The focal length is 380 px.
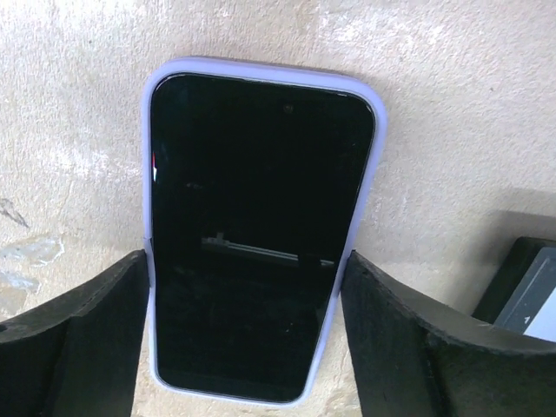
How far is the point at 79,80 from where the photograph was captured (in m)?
0.12

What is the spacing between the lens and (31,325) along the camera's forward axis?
0.241ft

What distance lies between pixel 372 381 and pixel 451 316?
1.19 inches

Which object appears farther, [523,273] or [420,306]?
[523,273]

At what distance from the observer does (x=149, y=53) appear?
0.12 metres

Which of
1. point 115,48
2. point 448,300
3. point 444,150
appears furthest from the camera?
point 448,300

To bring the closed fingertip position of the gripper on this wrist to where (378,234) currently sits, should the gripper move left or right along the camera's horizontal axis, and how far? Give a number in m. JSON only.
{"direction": "right", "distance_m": 0.052}

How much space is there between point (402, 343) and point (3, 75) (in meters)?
0.14

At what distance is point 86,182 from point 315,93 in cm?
8.8

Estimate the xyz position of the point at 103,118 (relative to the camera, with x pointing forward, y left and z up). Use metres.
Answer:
(0.124, 0.059, 0.031)

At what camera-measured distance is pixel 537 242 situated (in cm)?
13.7

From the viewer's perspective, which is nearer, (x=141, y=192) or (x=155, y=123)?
(x=155, y=123)

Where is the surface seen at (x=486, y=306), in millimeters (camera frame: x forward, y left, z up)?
(159, -85, -40)

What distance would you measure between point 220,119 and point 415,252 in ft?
0.31

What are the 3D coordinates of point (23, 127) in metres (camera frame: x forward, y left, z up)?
(0.124, 0.089, 0.028)

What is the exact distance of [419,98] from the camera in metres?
0.12

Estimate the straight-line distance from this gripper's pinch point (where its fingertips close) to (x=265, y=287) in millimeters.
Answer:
9

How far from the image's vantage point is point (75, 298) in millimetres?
93

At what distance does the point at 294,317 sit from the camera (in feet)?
0.51

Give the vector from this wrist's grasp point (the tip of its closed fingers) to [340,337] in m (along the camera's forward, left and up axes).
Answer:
(0.030, -0.042, -0.032)

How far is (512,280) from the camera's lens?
144 millimetres

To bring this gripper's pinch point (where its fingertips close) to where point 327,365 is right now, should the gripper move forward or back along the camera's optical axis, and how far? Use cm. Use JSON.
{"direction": "forward", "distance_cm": 3.9}

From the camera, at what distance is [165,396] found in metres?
0.20

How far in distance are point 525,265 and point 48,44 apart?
0.578 feet

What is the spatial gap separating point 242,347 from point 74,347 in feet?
0.32

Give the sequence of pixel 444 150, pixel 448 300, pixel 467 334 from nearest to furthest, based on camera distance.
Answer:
pixel 467 334
pixel 444 150
pixel 448 300

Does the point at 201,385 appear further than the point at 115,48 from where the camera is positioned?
Yes
